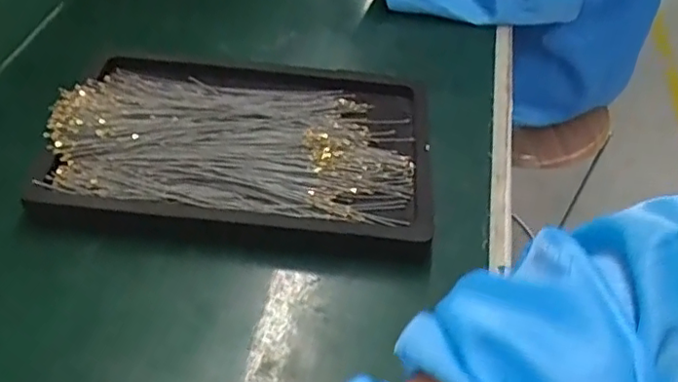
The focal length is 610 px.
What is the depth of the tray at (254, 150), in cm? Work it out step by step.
Edges: (46, 129), (430, 160)
Physical span ≈ 26.6 cm
Span in pixels = √((430 - 46)² + (160 - 129)²) = 385 px
Depth = focal length × physical span / span in pixels = 610 × 26.6 / 385 = 42.1 cm
